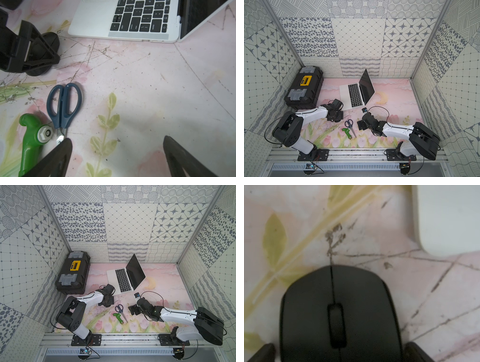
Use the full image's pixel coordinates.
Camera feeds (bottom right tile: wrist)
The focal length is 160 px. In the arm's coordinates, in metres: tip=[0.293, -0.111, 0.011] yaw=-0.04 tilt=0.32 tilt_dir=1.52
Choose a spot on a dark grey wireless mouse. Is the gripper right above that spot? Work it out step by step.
Dark grey wireless mouse: pixel (341, 332)
Going straight down, the gripper lands at: (339, 351)
Offset right in the image ≈ 0.000 m
Offset up in the image ≈ 0.019 m
Image right, in the arm's axes = (cos(yaw), sin(yaw)) = (cos(-0.04), sin(-0.04)) = (0.999, -0.040)
Image up, in the arm's axes = (-sin(yaw), cos(yaw)) = (0.040, 0.999)
Move = offset right * image right + offset up * image up = 0.000 * (0.999, -0.040) + 0.019 * (0.040, 0.999) = (0.001, 0.019) m
New position = tip + move = (0.293, -0.111) + (0.001, 0.019) = (0.294, -0.092) m
Length of the move = sqrt(0.001^2 + 0.019^2) = 0.019 m
Lined up (within 0.02 m)? 0.019 < 0.02, so yes
